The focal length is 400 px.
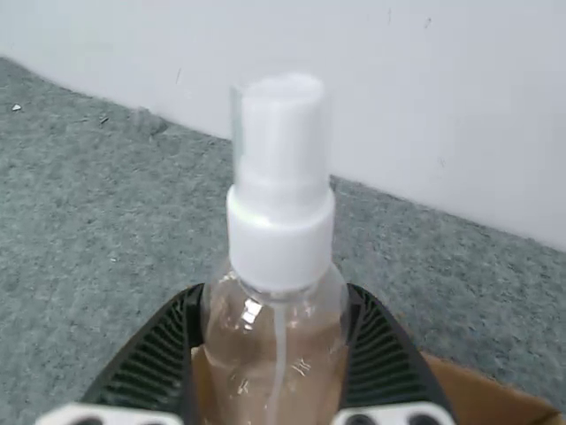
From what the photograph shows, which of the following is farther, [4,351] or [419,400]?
[4,351]

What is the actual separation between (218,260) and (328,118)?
0.129 meters

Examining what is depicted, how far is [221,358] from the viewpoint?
10.5 centimetres

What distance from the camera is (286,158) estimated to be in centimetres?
8.0

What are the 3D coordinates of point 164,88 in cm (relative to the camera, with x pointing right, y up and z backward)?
(-11.4, 11.2, -35.8)

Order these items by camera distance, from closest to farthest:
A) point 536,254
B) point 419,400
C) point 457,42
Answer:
point 419,400 < point 457,42 < point 536,254

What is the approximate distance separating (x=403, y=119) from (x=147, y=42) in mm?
219

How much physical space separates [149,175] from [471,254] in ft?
0.838

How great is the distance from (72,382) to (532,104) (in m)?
0.299

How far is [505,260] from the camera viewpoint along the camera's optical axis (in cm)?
26.8

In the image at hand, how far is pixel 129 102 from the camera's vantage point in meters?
0.395

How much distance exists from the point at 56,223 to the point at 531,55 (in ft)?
1.079

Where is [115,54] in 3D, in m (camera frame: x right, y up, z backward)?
(-0.158, 0.142, -0.359)

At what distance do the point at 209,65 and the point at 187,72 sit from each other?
27mm

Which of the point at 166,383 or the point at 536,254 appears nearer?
the point at 166,383

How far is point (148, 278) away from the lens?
0.266 m

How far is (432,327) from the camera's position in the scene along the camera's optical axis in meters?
0.238

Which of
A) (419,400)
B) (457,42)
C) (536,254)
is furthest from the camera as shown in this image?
(536,254)

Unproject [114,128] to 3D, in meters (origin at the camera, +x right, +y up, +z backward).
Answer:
(-0.167, 0.080, -0.378)

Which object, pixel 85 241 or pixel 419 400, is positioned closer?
pixel 419 400

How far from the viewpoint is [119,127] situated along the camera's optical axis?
38.1 centimetres

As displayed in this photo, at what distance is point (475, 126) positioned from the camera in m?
0.247

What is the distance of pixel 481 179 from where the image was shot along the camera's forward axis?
0.883 ft
